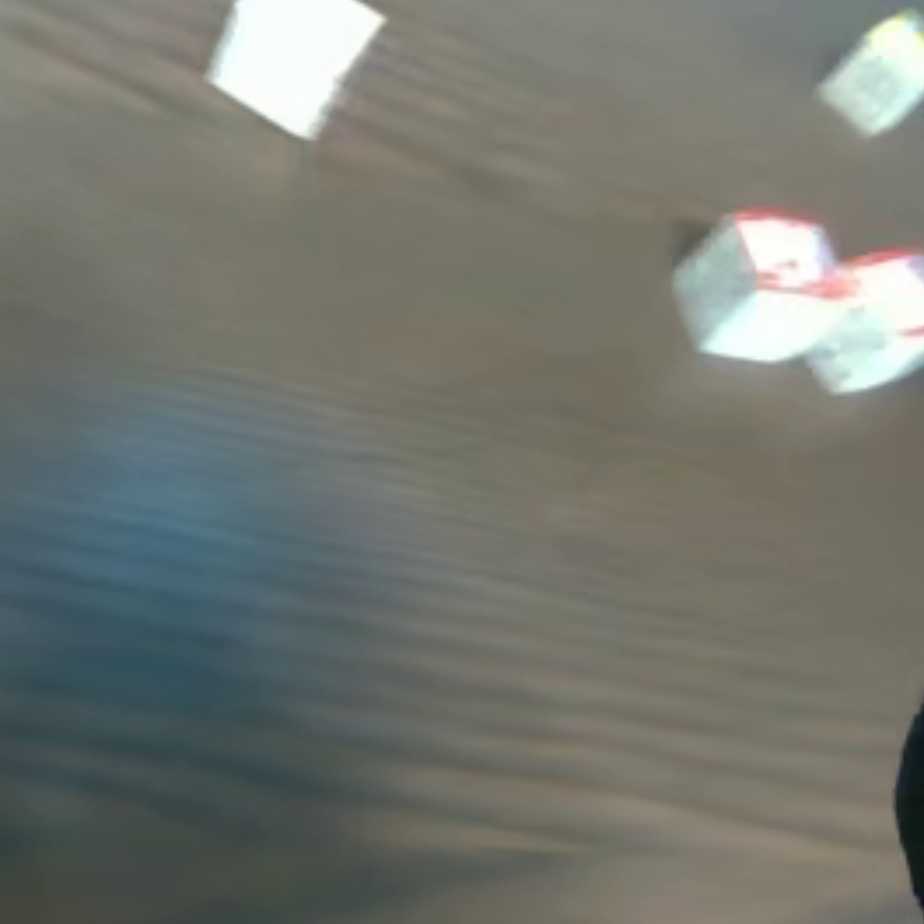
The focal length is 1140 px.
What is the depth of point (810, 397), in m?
0.337
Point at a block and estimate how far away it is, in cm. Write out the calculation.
Pixel: (299, 29)
Endpoints: (233, 13), (345, 78)
Apparent size = √((345 − 233)² + (78 − 13)²) = 129 px
Real size ≈ 3.4 cm
Depth = focal length × real size / apparent size = 1140 × 3.4 / 129 = 30.0 cm
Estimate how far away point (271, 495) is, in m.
0.248
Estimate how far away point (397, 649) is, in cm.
23.8
